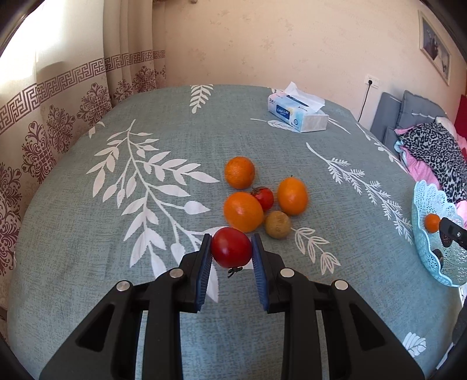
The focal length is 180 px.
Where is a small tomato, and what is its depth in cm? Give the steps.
Position in the image: (263, 198)
Endpoints: (257, 187), (271, 206)
Apparent size = √((271 − 257)² + (206 − 187)²) = 24 px
True size ≈ 2.6 cm
Depth = focal length × true size ÷ apparent size = 180 × 2.6 ÷ 24 = 19.5 cm
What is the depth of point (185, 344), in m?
0.100
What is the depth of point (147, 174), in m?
0.230
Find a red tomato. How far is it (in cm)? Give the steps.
Position in the image: (231, 247)
Endpoints: (225, 226), (237, 268)
Apparent size = √((237 − 225)² + (268 − 226)²) = 44 px
True size ≈ 2.8 cm
Depth = focal length × true size ÷ apparent size = 180 × 2.8 ÷ 44 = 11.5 cm
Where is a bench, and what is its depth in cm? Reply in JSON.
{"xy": [117, 263], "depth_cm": 14.3}
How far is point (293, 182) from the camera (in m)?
0.192
